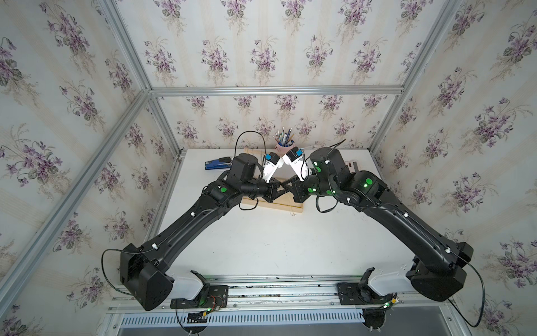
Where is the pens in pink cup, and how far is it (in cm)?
(284, 139), 113.7 cm
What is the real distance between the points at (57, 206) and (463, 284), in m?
0.943
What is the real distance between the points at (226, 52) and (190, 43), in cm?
14.5
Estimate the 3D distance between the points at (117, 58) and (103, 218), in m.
0.596
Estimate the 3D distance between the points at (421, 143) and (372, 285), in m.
0.651
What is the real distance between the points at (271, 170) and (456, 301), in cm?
82.5
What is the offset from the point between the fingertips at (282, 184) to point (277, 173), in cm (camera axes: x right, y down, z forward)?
-1.7, -3.8, -3.0
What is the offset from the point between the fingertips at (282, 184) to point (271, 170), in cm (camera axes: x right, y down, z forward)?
-3.5, -4.6, -3.2
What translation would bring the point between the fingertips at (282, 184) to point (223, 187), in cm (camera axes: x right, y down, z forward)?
-16.4, -0.2, -12.1
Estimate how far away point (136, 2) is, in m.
0.722
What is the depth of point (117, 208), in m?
0.786
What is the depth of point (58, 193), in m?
0.563
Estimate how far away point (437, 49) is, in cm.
81.1
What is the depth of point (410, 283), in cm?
46.6
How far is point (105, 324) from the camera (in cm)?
70.0
